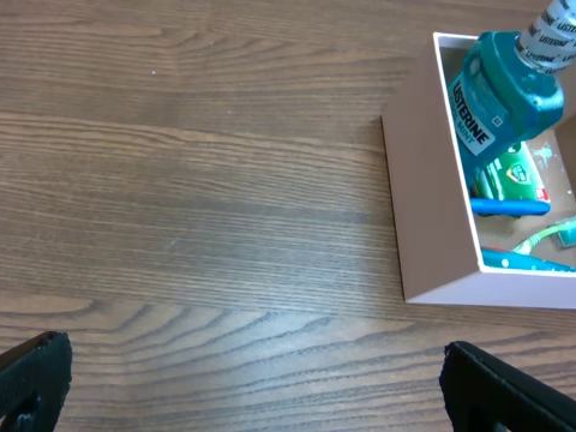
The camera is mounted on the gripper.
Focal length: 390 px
Question: Find the gripper displacement, left-right and up-down in the camera view, that aligns it with the bottle.
Answer: right 15.9 cm, then up 3.7 cm

Question: how far is the green packet away from the gripper tips
Answer: about 33.2 cm

